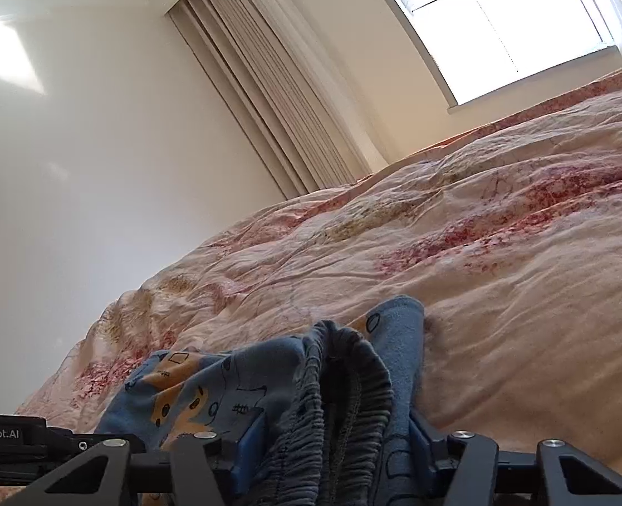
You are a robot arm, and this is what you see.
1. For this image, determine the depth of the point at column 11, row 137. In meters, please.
1.496 meters
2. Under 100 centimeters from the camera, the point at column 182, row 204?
no
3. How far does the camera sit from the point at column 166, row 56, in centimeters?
260.9 centimeters
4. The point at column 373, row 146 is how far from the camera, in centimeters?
271.7 centimeters
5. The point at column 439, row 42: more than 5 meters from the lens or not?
no
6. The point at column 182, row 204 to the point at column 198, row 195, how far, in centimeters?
15.0 centimeters
